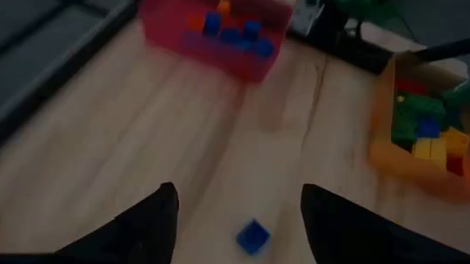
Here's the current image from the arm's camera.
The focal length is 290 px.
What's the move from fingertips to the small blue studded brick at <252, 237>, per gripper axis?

Should be 33 mm right, 170 mm down and 202 mm forward.

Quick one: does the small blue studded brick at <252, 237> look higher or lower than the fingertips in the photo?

In the photo, the small blue studded brick at <252, 237> appears lower than the fingertips.

